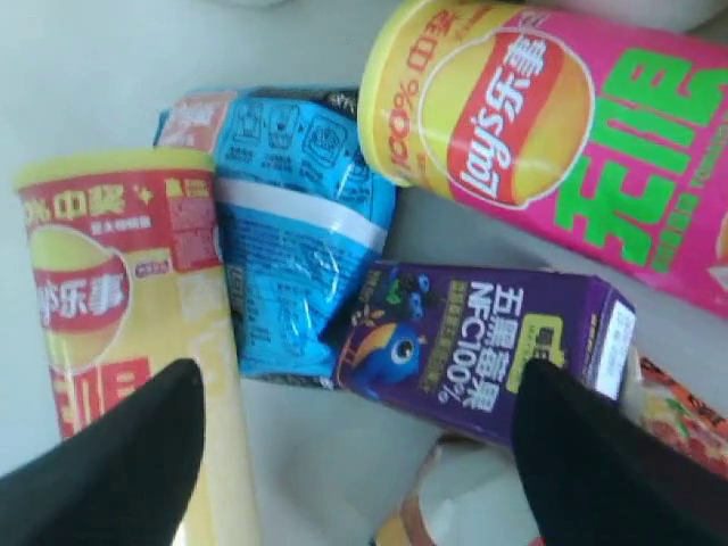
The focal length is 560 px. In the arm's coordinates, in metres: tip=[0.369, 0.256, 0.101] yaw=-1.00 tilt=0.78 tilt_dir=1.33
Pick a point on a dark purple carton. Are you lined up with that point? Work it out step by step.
Dark purple carton: pixel (489, 342)
Where the gripper would land if it went straight down: (453, 387)
Gap right in the picture ≈ 0.010 m
Gap up in the picture ≈ 0.012 m
Picture right, in the arm's axes = (cos(yaw), sin(yaw)) = (cos(-1.00), sin(-1.00)) = (0.540, -0.841)
Picture up, in the arm's axes = (-sin(yaw), cos(yaw)) = (0.841, 0.540)
Move = gap right * picture right + gap up * picture up = 0.010 * (0.540, -0.841) + 0.012 * (0.841, 0.540) = (0.015, -0.002) m
New position = tip + move = (0.369, 0.256) + (0.015, -0.002) = (0.384, 0.254) m
Length of the move = sqrt(0.015^2 + (-0.002)^2) = 0.015 m
Lined up (within 0.02 m)? 0.015 < 0.02, so yes
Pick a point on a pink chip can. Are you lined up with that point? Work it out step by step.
Pink chip can: pixel (592, 149)
Where the gripper would land if it went straight down: (453, 387)
Gap right in the picture ≈ 0.043 m
Gap up in the picture ≈ 0.059 m
Picture right, in the arm's axes = (cos(yaw), sin(yaw)) = (cos(-1.00), sin(-1.00)) = (0.540, -0.841)
Picture up, in the arm's axes = (-sin(yaw), cos(yaw)) = (0.841, 0.540)
Move = gap right * picture right + gap up * picture up = 0.043 * (0.540, -0.841) + 0.059 * (0.841, 0.540) = (0.073, -0.004) m
New position = tip + move = (0.369, 0.256) + (0.073, -0.004) = (0.442, 0.252) m
Length of the move = sqrt(0.073^2 + (-0.004)^2) = 0.073 m
Lined up (within 0.02 m)? 0.073 >= 0.02, so no
